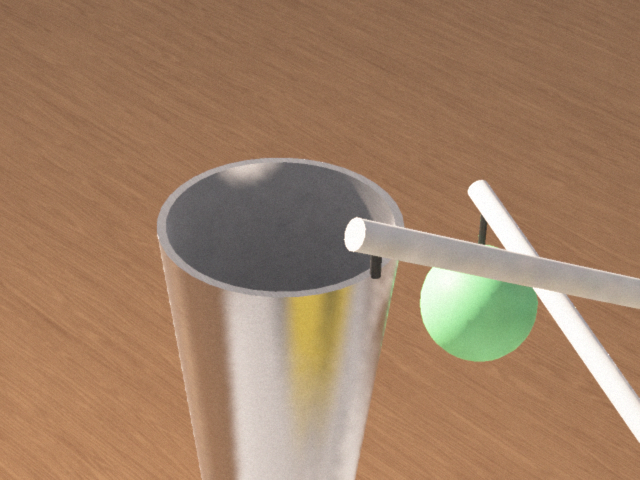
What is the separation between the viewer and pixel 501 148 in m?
2.838

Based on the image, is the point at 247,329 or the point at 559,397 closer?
the point at 247,329

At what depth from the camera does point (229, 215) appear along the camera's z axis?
0.580 m

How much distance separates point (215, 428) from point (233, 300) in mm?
67

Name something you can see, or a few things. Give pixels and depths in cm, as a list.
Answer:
- cup (269, 347): 52.4 cm

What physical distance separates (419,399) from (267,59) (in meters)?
1.024

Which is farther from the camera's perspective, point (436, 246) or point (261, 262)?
point (261, 262)

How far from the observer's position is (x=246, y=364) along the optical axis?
0.531 m

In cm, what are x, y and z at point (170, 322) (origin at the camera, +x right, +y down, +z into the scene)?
(-22.4, 12.4, 240.8)

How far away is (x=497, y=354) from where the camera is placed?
30.21 inches

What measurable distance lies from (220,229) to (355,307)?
0.255 feet

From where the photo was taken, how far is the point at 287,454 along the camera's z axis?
55.9 centimetres

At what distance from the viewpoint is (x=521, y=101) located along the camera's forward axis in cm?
297.7

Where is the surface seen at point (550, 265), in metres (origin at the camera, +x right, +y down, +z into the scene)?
(0.079, 0.009, 0.550)

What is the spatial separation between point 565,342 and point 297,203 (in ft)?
6.076

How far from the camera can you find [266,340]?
1.713 feet

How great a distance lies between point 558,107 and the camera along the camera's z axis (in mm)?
2961

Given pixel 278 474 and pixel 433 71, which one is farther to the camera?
pixel 433 71
